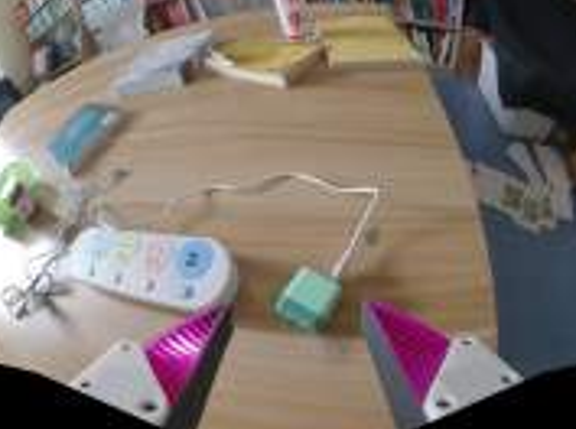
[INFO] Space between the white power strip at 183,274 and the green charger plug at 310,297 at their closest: 4.2 centimeters
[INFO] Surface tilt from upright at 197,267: 87 degrees
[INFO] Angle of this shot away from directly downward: 34 degrees
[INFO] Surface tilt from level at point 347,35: 1 degree
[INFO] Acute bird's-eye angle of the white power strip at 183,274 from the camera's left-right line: 7 degrees
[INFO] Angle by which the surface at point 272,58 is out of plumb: 87 degrees
